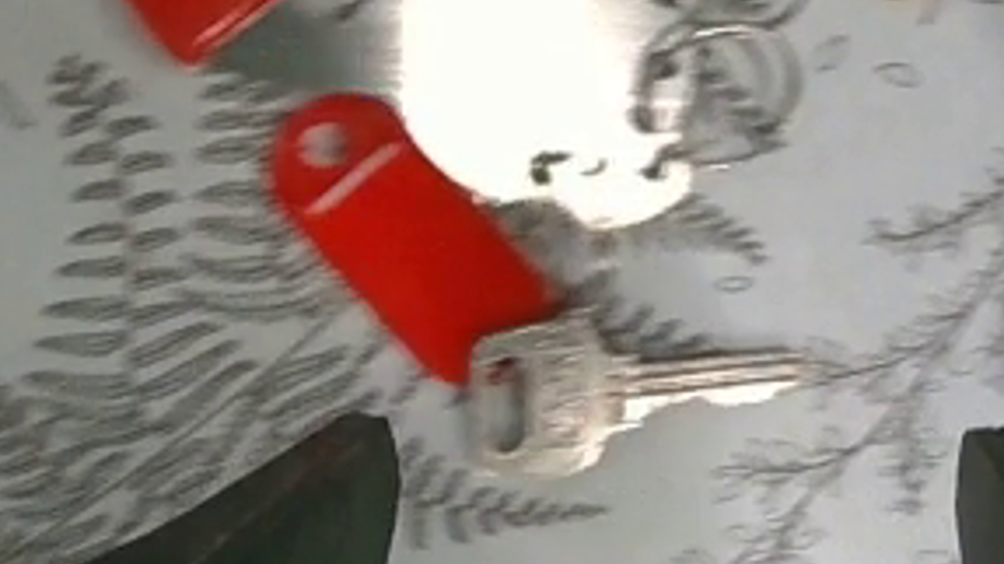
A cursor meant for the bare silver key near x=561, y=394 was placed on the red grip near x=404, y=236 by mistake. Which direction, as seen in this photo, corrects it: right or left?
right
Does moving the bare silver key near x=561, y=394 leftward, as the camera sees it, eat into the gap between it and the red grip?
yes
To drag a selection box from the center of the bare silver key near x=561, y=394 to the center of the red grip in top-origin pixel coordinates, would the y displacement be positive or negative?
negative
